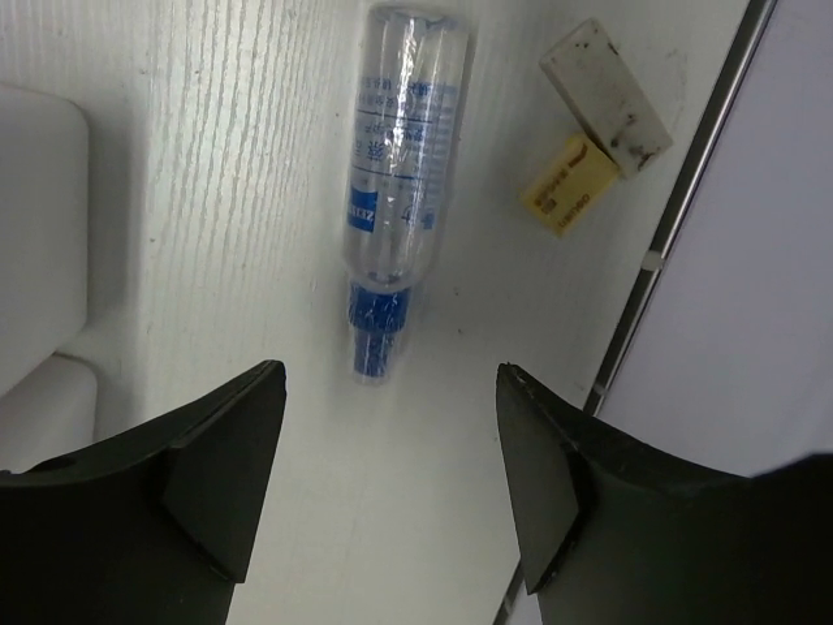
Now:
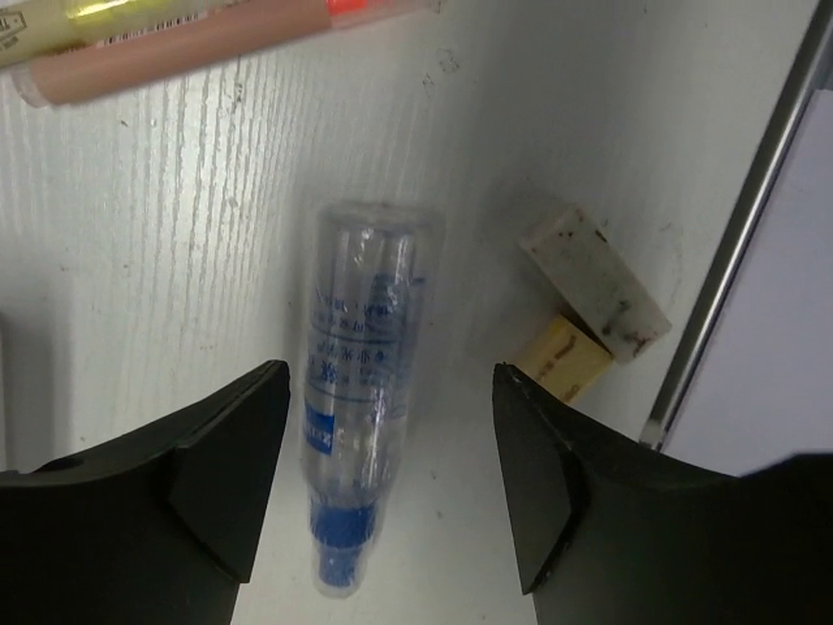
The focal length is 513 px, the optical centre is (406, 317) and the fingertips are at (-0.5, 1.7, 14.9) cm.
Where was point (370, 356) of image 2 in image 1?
[410, 133]
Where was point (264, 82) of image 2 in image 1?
out of view
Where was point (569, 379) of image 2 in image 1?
[580, 188]
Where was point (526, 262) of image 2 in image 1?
[547, 82]
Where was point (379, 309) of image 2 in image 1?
[421, 88]
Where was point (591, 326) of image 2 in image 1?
[601, 137]
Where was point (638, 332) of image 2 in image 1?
[643, 146]
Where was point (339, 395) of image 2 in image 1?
[382, 172]
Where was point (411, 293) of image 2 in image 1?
[446, 85]
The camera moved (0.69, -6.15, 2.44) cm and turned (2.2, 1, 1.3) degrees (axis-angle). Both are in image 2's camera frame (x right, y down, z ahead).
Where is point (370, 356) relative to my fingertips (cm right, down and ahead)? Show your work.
In image 1: (410, 133)
Lens distortion: small
Without the rotation = (410, 133) rotated by (-2.2, -1, -1.3) degrees = (397, 155)
Shift in y = 155 − 356 = -201 px
Pixels from centre = 155 − 317 = -162 px
Depth = (focal length × move down − pixels from centre × move ahead) / shift = (513 × (-6.15) − (-162) × 2.44) / (-201) = (-3154.95 − (-395.28)) / (-201) = -2759.67 / (-201) = 13.7 cm
Right of the camera = (x − centre x) × depth / focal length = (370 − 406) × 13.7 / 513 = -1.0 cm
Down from the camera = (y − centre y) × depth / focal length = (356 − 317) × 13.7 / 513 = 1.0 cm
From the fingertips = (right, down, depth) − fingertips = (-1.0, 1.0, 13.7) − (-0.5, 1.7, 14.9) = (-0.5, -0.7, -1.2) cm
Between the fingers? maybe
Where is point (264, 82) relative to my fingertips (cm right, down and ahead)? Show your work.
In image 1: out of view, so can't triangulate
Depth by eye ≈ 13.9 cm
Right of the camera = (x − centre x) × depth / focal length = (264 − 406) × 13.9 / 513 = -3.8 cm
Down from the camera = (y − centre y) × depth / focal length = (82 − 317) × 13.9 / 513 = -6.4 cm
From the fingertips = (right, down, depth) − fingertips = (-3.8, -6.4, 13.9) − (-0.5, 1.7, 14.9) = (-3.3, -8.1, -1.0) cm
Between the fingers? no
